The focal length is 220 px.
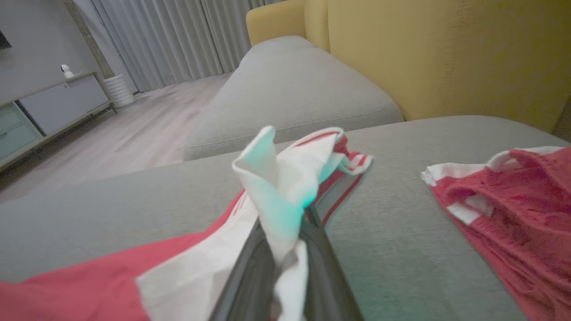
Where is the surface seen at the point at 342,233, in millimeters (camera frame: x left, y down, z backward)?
(-48, 47, -187)

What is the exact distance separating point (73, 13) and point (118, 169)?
2.42 metres

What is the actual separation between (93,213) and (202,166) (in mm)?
150

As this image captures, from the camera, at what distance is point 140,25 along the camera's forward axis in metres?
2.88

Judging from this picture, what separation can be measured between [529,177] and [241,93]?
681 mm

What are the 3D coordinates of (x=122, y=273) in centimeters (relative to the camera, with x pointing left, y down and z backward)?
(12.0, 7.0, -15.8)

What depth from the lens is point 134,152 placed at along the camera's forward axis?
4.755ft

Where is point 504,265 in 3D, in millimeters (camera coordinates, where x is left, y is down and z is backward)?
(-145, 58, -139)

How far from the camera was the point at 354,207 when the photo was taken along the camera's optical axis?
0.21 m

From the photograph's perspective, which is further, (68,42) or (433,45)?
(68,42)

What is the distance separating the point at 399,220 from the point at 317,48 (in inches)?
49.85

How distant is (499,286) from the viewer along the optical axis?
0.442 ft

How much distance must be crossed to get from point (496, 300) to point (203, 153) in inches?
21.01

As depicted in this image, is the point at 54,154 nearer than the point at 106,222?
No

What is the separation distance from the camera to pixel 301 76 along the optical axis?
2.346ft

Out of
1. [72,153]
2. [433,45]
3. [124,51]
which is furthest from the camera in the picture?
[124,51]

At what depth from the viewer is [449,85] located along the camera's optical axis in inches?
16.11

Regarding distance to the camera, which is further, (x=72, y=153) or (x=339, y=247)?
(x=72, y=153)

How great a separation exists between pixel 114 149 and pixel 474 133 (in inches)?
78.62

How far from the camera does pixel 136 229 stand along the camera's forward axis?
0.773 ft

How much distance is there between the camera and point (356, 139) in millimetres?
324

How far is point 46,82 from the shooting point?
81.12 inches

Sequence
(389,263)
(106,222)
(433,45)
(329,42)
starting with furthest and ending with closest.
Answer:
(329,42), (433,45), (106,222), (389,263)
